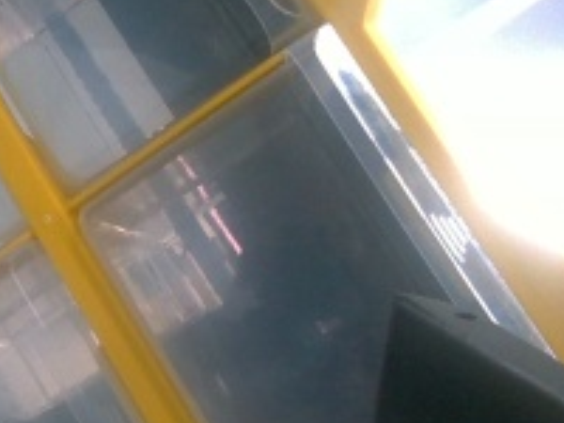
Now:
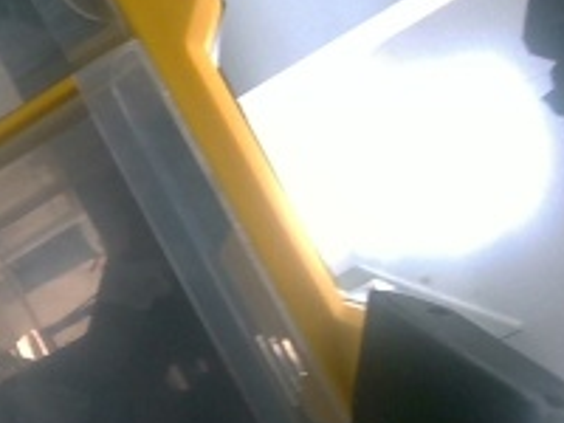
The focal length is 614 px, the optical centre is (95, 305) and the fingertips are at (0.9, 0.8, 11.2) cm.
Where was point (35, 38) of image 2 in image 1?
[234, 38]
